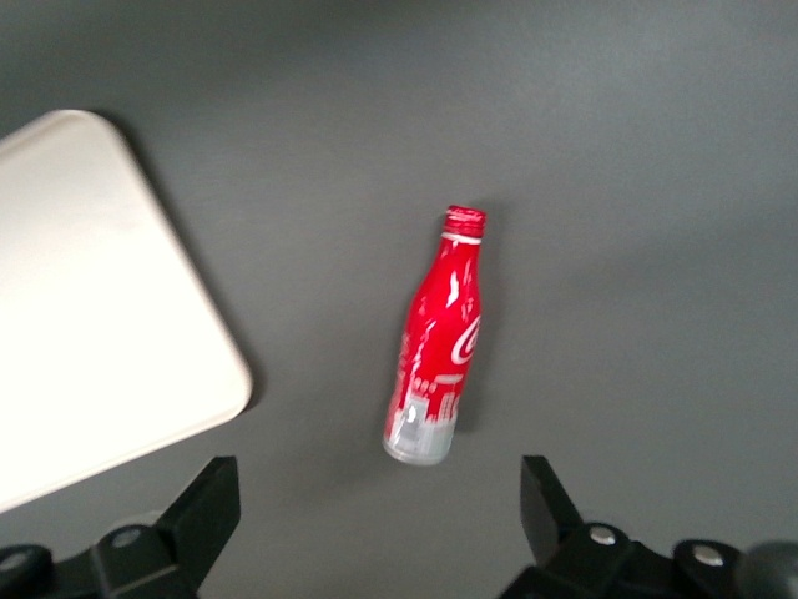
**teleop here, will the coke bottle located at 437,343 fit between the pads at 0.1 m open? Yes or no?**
Yes.

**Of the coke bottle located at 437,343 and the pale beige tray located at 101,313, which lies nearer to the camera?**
The coke bottle.

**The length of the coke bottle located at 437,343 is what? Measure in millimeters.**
188 mm.

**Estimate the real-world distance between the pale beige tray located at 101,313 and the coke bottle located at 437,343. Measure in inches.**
10.8 in.

